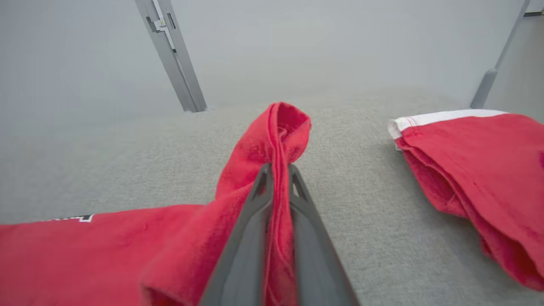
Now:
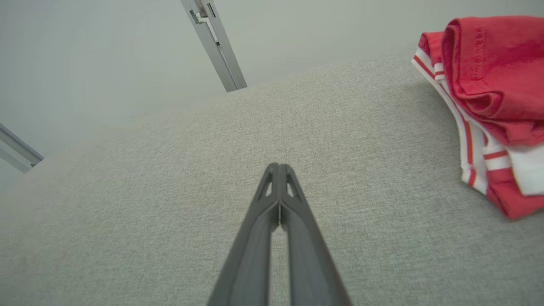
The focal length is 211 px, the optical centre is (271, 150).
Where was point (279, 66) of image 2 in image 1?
[241, 88]
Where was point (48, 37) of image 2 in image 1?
out of view
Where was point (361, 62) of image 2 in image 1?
[318, 105]
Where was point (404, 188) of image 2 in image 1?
hidden
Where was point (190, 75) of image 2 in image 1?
[141, 84]
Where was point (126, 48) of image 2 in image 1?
[65, 44]
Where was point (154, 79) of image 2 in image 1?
[97, 83]
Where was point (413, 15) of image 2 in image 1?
[373, 58]
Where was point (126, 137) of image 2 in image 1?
[38, 158]
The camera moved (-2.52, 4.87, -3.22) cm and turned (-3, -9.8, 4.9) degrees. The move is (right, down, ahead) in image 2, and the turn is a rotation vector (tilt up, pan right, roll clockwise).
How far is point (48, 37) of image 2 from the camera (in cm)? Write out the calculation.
Same point in image 1: out of view, so can't triangulate
Depth: about 61.6 cm
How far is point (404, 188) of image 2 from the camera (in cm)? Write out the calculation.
Same point in image 1: hidden, so can't triangulate
Depth: about 15.9 cm
